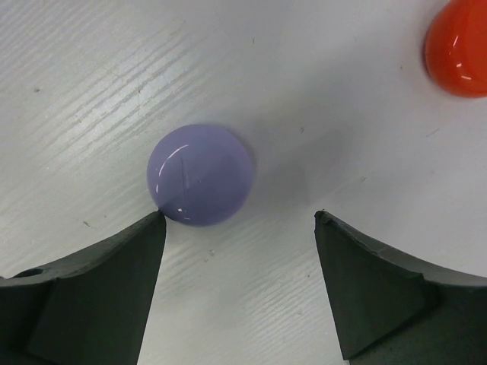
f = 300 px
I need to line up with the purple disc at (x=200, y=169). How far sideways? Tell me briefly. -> Roughly 0.018 metres left for the purple disc at (x=200, y=169).
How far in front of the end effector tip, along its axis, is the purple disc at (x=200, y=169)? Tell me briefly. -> Around 0.012 metres to go.
